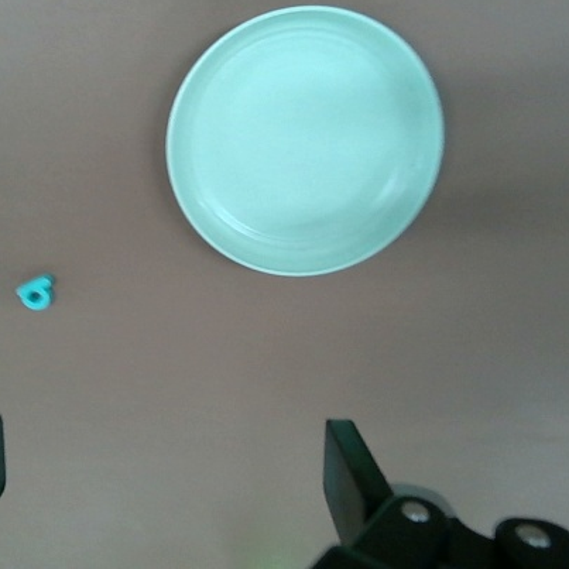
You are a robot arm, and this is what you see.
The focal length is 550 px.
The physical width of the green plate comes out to 19.8 cm.
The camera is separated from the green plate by 40.9 cm.
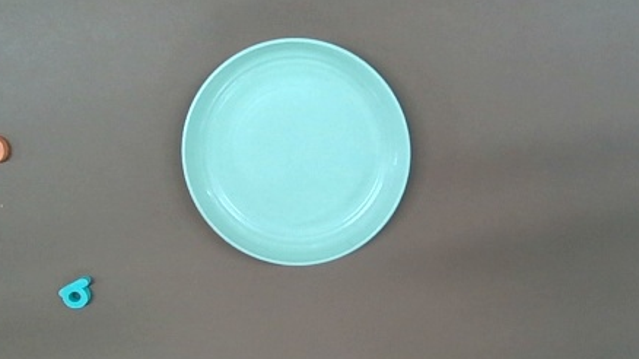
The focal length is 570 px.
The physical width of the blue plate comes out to 19.7 cm.
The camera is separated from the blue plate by 51.0 cm.
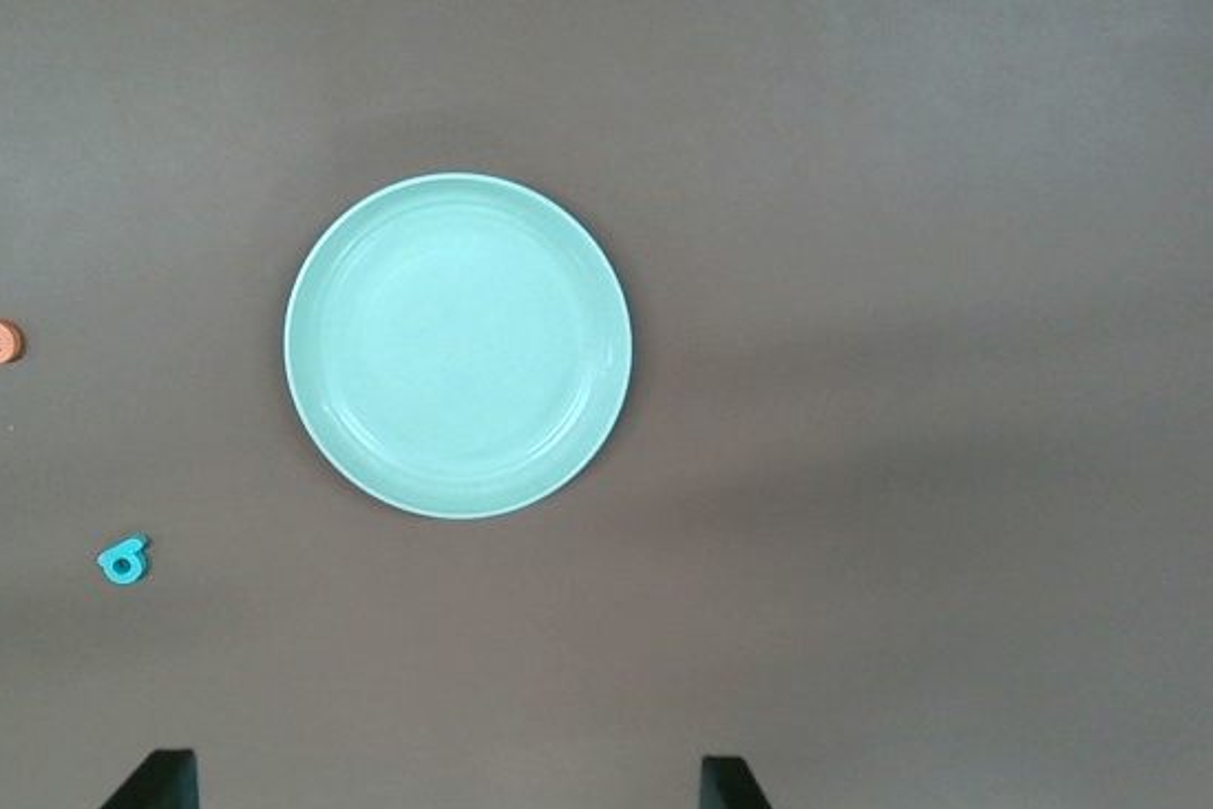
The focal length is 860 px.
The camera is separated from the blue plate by 51.0 cm.
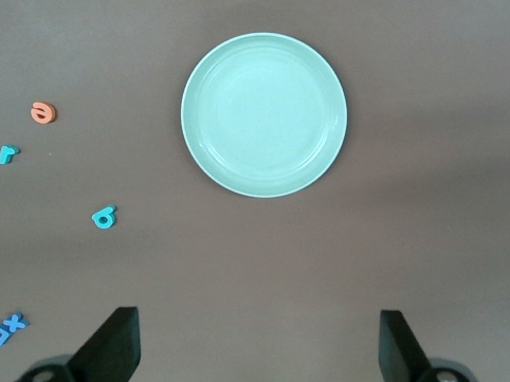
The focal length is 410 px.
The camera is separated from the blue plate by 50.7 cm.
